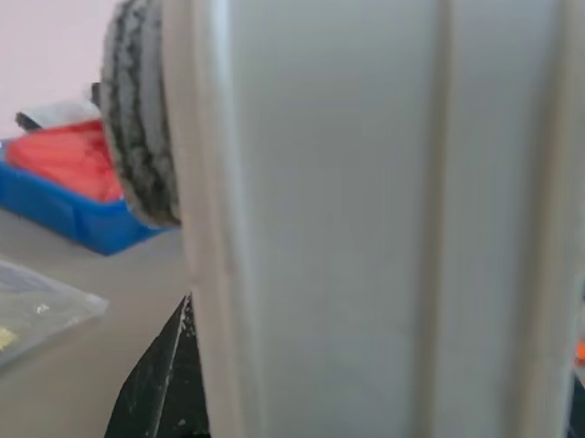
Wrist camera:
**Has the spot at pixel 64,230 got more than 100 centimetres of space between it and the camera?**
no

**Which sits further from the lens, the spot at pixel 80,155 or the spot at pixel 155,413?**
the spot at pixel 80,155

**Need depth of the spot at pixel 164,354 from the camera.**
7.1 centimetres

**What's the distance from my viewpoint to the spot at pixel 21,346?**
37.7 centimetres

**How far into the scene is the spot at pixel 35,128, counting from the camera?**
65.0 centimetres

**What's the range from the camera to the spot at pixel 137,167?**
6.1 centimetres

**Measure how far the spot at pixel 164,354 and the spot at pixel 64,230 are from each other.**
52.3 centimetres

